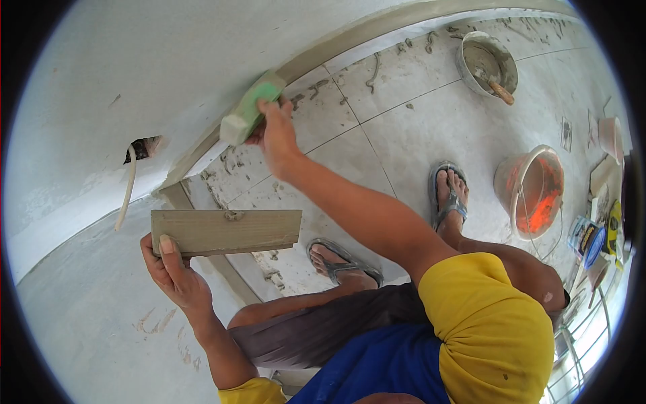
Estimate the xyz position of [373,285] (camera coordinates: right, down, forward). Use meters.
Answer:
(0.152, 0.251, 0.578)

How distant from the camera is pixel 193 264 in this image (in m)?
0.489

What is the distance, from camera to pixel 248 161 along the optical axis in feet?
1.920

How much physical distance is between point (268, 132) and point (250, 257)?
1.841 feet

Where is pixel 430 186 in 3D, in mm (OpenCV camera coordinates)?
(283, -43, 492)

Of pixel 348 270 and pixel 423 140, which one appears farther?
pixel 348 270

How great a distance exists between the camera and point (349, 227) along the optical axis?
30.9 cm

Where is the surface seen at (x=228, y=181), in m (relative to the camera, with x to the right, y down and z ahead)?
(-0.311, -0.070, 0.626)

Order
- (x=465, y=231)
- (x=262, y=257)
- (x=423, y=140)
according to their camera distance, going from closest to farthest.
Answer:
(x=423, y=140) < (x=465, y=231) < (x=262, y=257)

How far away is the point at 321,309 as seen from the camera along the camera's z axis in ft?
1.210

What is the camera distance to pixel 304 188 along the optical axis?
0.294m

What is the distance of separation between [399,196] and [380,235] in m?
0.284

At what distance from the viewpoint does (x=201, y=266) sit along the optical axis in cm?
51.0

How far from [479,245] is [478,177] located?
0.265 metres

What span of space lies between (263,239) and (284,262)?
46.0 cm

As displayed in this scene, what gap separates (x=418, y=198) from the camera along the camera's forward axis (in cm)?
52.4

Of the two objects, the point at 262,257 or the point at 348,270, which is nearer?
the point at 348,270

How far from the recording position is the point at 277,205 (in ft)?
2.016

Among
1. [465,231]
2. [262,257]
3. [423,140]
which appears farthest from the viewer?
[262,257]

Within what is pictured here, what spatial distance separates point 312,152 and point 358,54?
284 mm

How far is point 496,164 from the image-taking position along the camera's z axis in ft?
1.441

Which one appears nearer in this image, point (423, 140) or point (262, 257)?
point (423, 140)

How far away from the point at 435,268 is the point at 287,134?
25.5 cm
